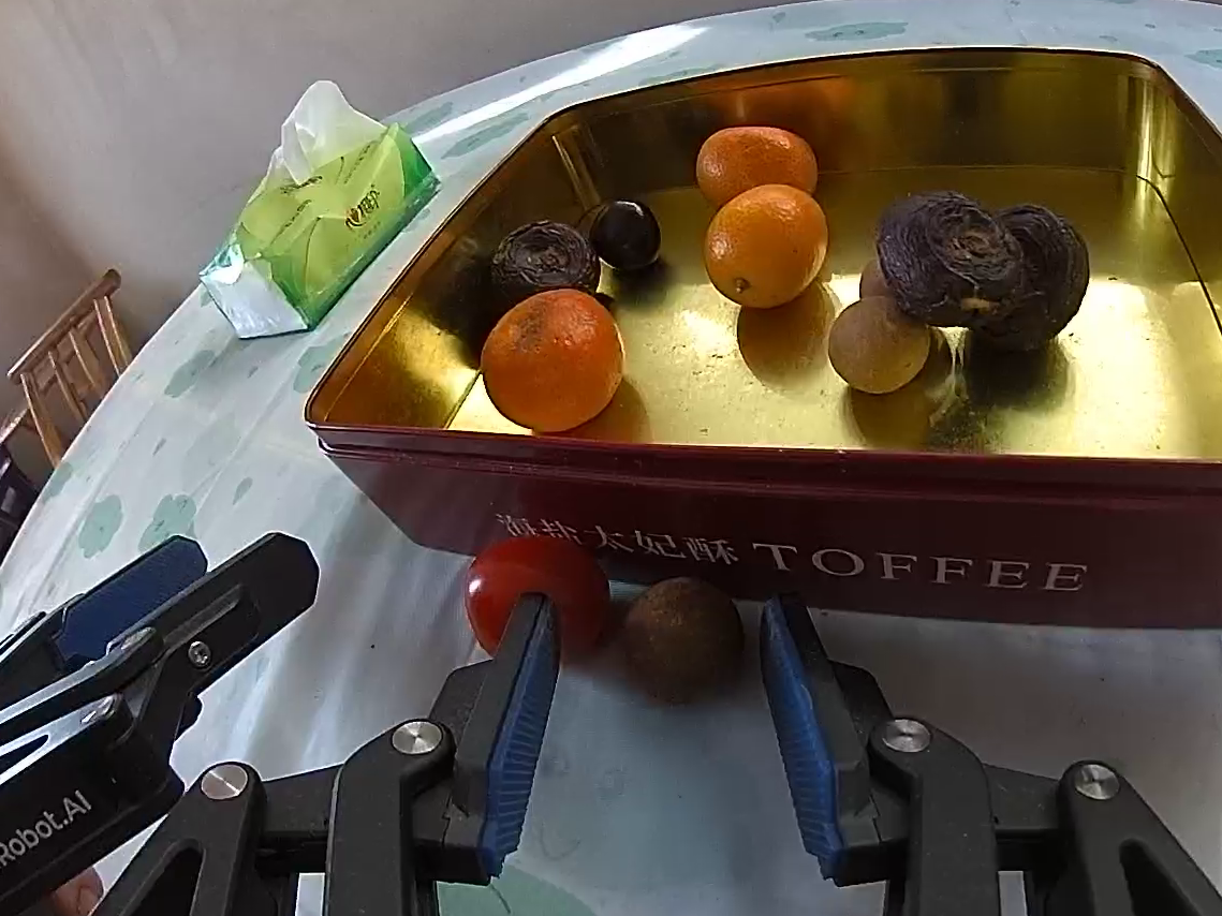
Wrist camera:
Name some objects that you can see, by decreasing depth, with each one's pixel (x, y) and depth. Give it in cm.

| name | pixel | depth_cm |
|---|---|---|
| green tissue pack | [341, 182] | 32.1 |
| dark purple wrinkled fruit | [624, 233] | 22.5 |
| dark purple wrinkled fruit | [535, 257] | 21.6 |
| brown round fruit | [732, 161] | 20.4 |
| brown round fruit | [765, 247] | 17.9 |
| brown round fruit | [554, 360] | 17.0 |
| brown round fruit | [874, 348] | 15.1 |
| dark purple wrinkled fruit | [1055, 255] | 13.4 |
| red tomato | [510, 569] | 13.0 |
| dark purple wrinkled fruit | [945, 260] | 12.9 |
| brown round fruit | [681, 640] | 11.7 |

